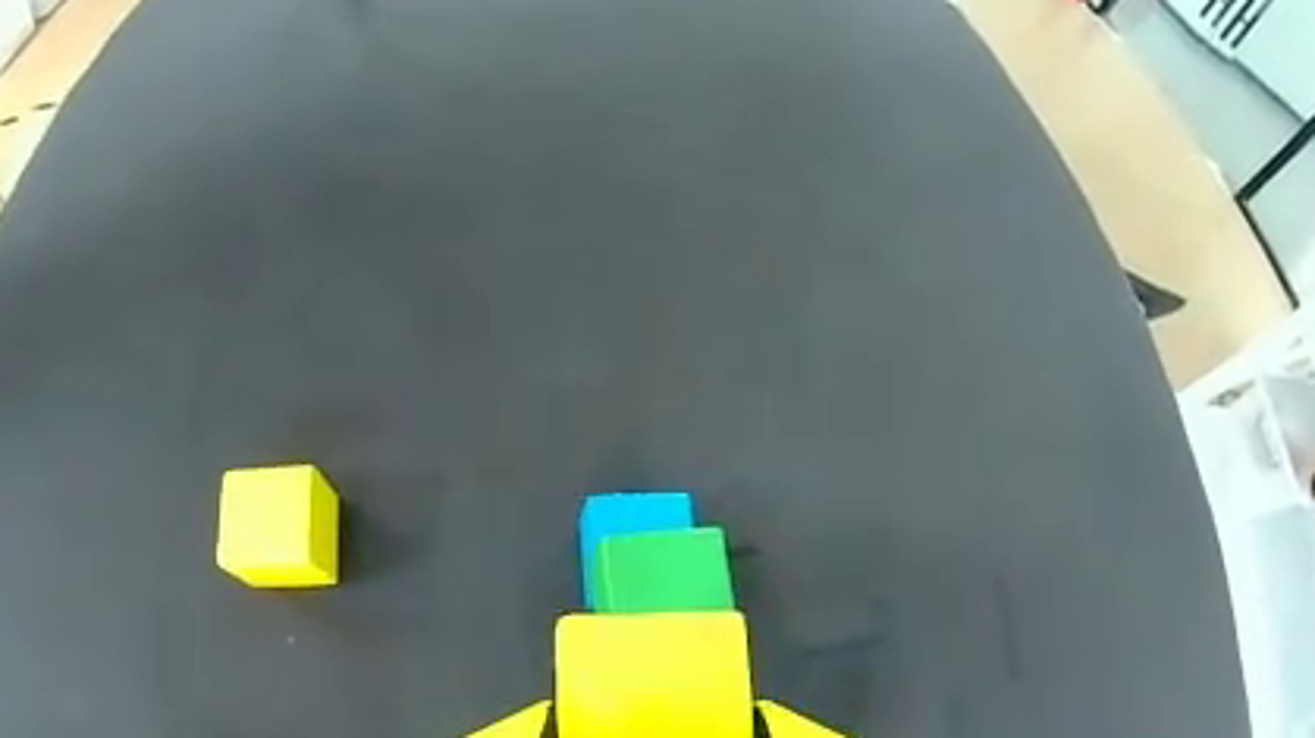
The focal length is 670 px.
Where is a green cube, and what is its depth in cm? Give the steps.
Pixel: (670, 569)
Edge pixels: (597, 569), (726, 569)
Size in pixels = 726 - 597 = 129 px
Actual size: about 3.0 cm
Distance from the camera = focal length * actual size / size in pixels = 670 * 3.0 / 129 = 15.6 cm
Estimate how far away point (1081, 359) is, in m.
0.30
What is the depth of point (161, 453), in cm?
18.8
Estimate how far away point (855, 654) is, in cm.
21.5
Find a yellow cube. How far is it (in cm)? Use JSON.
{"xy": [277, 510], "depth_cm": 16.4}
